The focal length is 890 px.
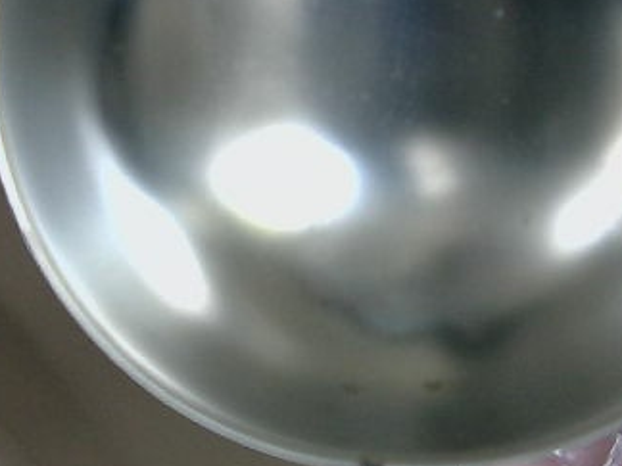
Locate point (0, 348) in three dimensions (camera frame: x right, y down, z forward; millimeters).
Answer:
(-214, 79, 614)

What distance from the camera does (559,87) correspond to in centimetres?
13.9

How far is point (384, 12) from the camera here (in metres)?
0.14

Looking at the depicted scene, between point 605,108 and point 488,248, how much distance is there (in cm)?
2.9

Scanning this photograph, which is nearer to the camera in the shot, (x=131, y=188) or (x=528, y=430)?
(x=528, y=430)

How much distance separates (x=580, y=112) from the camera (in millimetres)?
139

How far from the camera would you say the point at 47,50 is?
5.33 inches

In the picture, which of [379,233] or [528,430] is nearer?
[528,430]

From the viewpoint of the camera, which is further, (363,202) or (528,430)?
(363,202)

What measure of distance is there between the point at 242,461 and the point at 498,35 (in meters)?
0.49

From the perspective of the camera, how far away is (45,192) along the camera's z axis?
5.03 inches

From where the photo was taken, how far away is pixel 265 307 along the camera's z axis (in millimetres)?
137

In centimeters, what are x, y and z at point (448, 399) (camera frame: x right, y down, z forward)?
(1.9, 2.3, 12.0)

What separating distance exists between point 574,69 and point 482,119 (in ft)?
0.05

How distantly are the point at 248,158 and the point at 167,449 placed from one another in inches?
20.27

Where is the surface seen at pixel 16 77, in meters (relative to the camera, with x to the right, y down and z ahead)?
(-0.044, -0.023, 0.132)

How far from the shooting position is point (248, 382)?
0.13 metres

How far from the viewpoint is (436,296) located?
0.443 feet

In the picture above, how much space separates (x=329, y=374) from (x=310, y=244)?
0.073 ft

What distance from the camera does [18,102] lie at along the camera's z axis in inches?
5.16

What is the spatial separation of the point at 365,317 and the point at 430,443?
32 mm
